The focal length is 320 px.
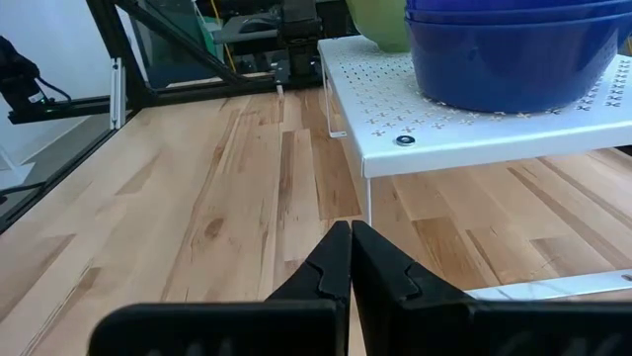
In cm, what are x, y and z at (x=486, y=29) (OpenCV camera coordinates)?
(7.4, -6.7, 14.2)

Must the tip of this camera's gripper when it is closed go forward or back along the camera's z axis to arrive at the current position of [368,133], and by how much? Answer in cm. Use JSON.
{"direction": "forward", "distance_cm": 6.0}

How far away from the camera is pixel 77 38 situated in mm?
2042

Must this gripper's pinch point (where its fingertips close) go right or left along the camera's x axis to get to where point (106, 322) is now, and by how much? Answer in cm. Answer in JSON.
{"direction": "left", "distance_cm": 3.4}

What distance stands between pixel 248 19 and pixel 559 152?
1.22m

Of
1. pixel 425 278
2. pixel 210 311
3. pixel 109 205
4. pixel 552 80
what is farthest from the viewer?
pixel 109 205

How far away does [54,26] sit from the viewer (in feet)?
6.32

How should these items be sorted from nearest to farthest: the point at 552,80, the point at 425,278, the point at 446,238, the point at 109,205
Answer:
1. the point at 425,278
2. the point at 552,80
3. the point at 446,238
4. the point at 109,205

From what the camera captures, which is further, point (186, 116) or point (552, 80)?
point (186, 116)

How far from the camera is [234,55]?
113.3cm

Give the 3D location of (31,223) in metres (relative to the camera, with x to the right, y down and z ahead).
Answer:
(-0.345, 0.053, 0.374)

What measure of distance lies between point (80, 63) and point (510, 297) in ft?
8.75

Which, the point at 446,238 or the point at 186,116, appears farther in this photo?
the point at 186,116

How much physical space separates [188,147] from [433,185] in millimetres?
374

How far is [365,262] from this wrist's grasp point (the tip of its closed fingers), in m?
0.03

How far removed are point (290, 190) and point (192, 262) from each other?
134mm

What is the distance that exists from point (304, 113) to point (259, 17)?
764mm

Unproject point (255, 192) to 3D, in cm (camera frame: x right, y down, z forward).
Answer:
(-8.0, 1.6, 38.2)

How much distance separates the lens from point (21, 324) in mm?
256

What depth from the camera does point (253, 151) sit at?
47.3cm

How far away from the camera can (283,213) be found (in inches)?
13.50

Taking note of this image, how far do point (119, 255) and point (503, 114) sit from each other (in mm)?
347

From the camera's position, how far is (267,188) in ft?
1.26

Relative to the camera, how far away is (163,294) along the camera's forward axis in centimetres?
26.7

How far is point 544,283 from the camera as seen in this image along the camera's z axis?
23.7 centimetres

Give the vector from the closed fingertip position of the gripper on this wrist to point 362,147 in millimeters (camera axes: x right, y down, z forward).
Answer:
(9, -34, 47)

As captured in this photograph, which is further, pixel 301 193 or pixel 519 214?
pixel 301 193
